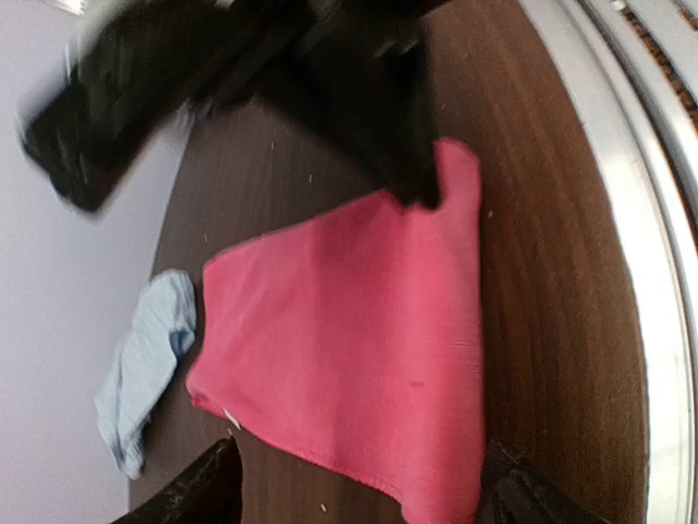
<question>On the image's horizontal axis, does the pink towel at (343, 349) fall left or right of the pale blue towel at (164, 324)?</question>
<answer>right</answer>
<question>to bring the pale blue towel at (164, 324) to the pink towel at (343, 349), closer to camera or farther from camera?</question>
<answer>closer</answer>
